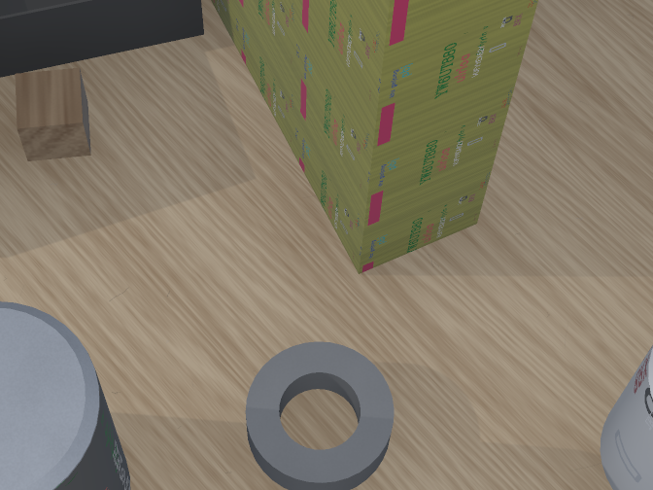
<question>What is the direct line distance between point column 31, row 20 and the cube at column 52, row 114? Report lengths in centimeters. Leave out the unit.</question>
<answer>4.4</answer>
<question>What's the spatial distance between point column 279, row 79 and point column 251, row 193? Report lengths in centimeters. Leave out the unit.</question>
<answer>5.4</answer>
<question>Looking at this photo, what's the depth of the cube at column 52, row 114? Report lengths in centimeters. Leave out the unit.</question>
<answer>58.6</answer>
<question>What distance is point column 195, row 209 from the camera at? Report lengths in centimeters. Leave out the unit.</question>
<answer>59.9</answer>
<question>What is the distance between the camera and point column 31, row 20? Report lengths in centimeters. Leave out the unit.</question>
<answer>59.5</answer>
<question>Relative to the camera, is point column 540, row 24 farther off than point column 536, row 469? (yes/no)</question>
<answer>yes</answer>
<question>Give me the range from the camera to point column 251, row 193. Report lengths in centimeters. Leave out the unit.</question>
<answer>60.3</answer>
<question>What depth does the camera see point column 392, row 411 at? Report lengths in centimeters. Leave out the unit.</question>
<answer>54.1</answer>
